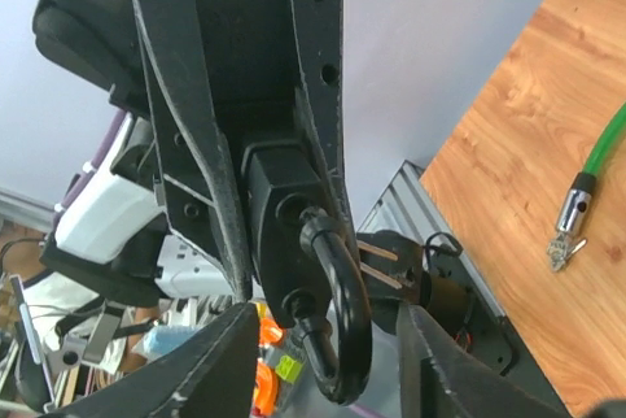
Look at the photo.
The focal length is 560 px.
What's the distance between the gripper's fingertips and the black curved shackle?
Options: 14 mm | 26 mm
Answer: 14 mm
